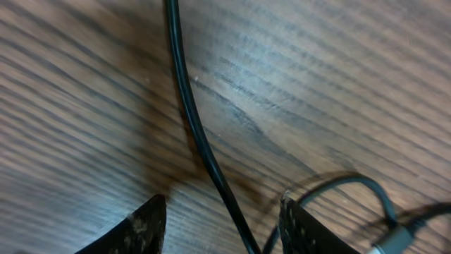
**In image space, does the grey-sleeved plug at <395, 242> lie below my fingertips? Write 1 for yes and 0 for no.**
1

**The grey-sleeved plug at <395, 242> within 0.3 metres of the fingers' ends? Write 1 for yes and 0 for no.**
1

